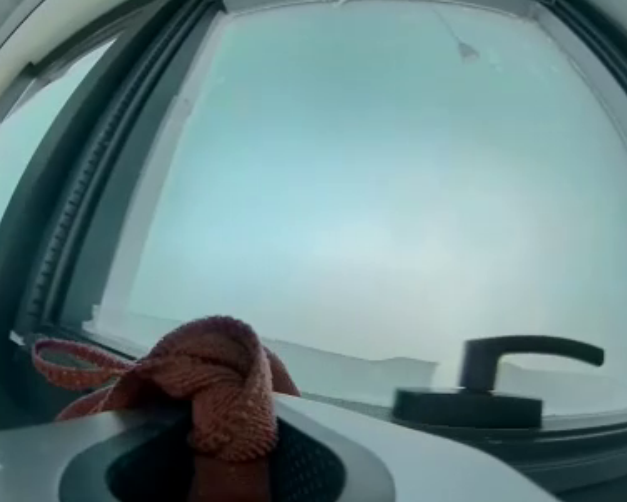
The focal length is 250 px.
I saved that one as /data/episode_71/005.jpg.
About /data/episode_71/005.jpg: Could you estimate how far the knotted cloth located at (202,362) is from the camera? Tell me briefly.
Looks like 2.7 in.
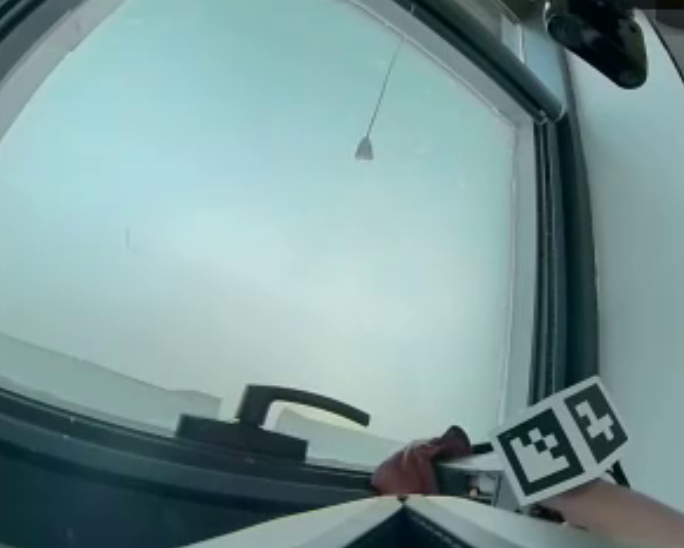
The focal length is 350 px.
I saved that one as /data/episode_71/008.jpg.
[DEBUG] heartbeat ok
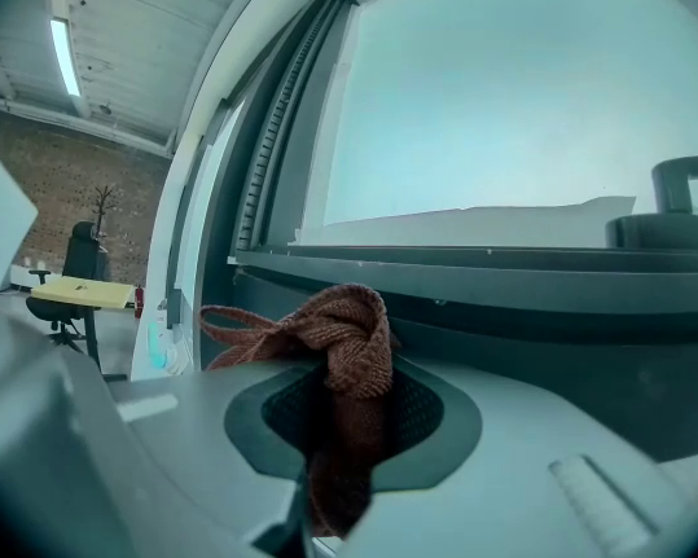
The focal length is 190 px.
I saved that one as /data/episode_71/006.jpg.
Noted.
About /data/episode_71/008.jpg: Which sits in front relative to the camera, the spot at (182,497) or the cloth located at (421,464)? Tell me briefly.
The closer one is the spot at (182,497).
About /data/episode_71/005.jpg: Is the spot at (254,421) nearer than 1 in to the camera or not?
nope
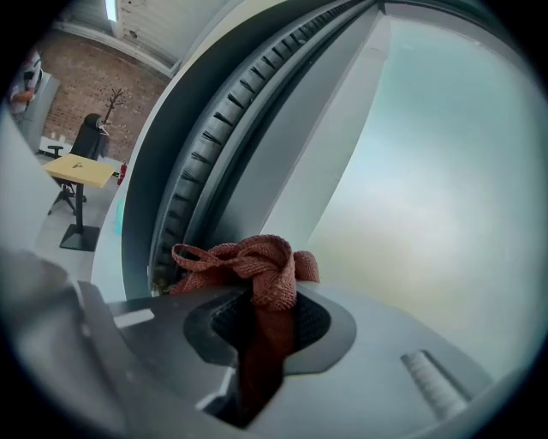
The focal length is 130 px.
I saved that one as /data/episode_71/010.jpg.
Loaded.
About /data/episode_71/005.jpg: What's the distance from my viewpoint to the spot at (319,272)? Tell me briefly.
Depth: 9.1 in.
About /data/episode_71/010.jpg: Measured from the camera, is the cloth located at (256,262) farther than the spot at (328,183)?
nope
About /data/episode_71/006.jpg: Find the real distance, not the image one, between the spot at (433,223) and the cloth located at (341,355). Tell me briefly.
About 5.4 in apart.
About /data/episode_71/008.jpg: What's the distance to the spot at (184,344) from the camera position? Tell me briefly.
Looks like 12.9 in.
